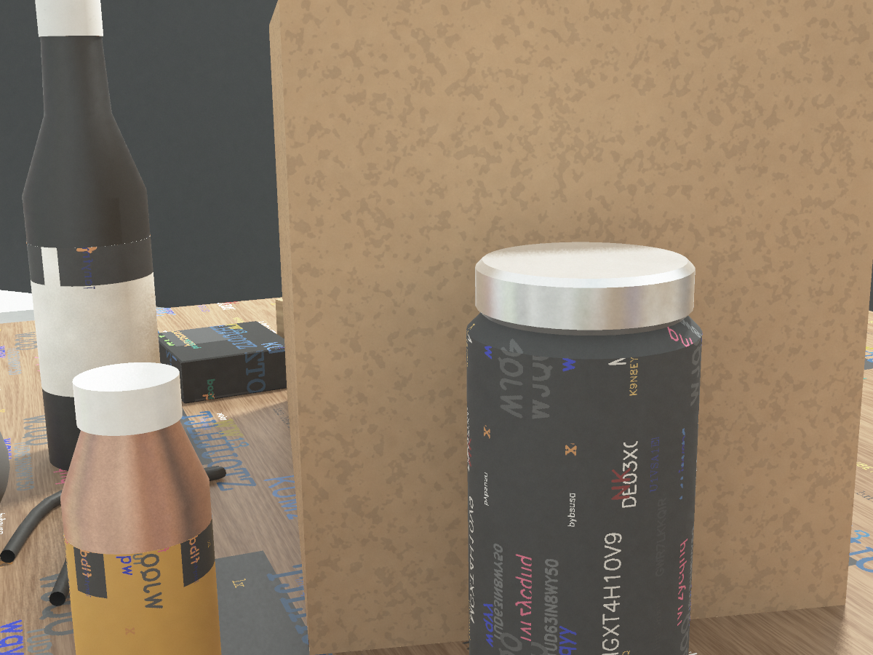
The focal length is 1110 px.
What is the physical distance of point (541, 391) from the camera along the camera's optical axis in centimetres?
28.9

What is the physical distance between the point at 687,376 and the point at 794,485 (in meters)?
0.129

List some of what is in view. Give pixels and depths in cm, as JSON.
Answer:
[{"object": "jar", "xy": [582, 450], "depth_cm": 29.0}]

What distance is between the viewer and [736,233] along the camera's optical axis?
0.375 meters

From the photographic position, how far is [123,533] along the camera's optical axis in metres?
0.311

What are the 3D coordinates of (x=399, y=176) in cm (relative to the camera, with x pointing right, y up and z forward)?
(-1.2, 4.8, 35.3)

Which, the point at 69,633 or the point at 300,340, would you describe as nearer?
the point at 300,340

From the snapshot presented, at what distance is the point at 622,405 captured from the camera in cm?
28.7

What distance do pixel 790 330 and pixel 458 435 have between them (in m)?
0.121

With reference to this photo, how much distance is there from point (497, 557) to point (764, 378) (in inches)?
5.30

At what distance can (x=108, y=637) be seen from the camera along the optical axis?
319 mm

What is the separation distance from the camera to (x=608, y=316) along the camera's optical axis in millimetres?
284

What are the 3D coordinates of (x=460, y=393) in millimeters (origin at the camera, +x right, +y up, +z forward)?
(8, -22, 373)

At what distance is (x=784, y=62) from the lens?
36.4 centimetres

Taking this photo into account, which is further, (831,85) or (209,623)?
(831,85)

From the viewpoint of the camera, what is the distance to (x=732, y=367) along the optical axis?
1.269ft

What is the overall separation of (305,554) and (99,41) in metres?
0.294

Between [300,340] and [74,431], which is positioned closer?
[300,340]
